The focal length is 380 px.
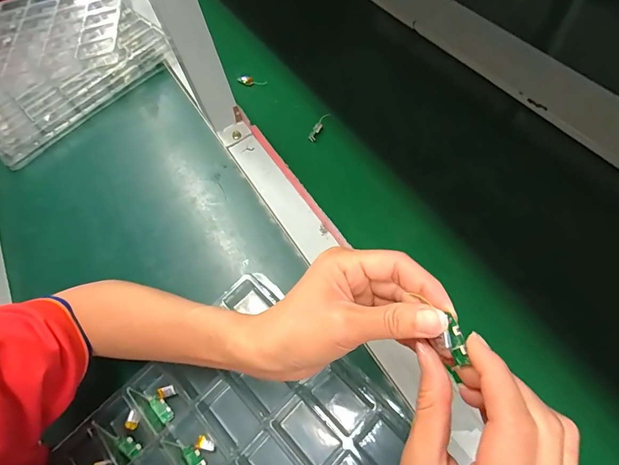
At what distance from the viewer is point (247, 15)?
708 mm

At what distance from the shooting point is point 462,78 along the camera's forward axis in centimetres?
60.3

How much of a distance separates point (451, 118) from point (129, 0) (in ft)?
1.903

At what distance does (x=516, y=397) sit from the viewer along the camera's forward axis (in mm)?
169

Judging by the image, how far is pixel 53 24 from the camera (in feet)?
2.000

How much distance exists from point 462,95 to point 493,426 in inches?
22.29

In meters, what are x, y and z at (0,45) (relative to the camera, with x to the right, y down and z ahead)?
(-0.494, -0.299, 0.612)

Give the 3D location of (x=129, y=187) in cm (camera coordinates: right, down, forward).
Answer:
(-23.3, -5.8, 49.4)

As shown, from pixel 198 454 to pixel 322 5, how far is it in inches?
26.36

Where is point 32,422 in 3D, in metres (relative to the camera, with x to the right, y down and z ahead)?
(-0.196, 0.134, 0.271)

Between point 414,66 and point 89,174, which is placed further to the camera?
point 414,66

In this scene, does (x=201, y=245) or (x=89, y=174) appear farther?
(x=89, y=174)

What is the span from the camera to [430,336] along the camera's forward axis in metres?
0.209

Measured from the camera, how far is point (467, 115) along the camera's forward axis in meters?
0.626

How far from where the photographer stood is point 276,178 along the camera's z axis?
0.468 m

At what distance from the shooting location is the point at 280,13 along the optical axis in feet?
2.226

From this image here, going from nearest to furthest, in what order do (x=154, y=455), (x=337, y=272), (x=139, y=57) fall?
(x=337, y=272)
(x=154, y=455)
(x=139, y=57)

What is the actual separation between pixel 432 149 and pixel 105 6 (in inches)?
22.69

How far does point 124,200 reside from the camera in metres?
0.486

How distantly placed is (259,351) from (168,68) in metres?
0.524

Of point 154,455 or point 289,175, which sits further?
point 289,175

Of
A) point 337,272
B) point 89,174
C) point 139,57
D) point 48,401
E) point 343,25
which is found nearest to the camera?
point 337,272
